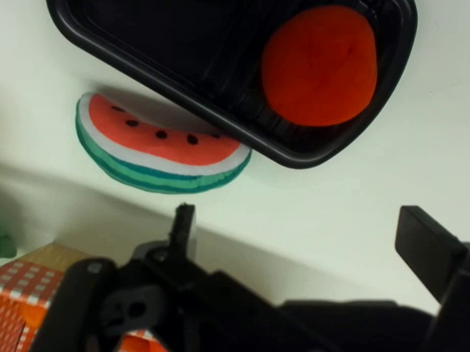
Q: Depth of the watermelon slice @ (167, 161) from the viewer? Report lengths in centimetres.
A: I'd say 25.8 centimetres.
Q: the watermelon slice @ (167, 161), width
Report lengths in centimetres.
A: Something like 4.6 centimetres.
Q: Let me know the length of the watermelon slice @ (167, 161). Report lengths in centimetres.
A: Approximately 11.8 centimetres.
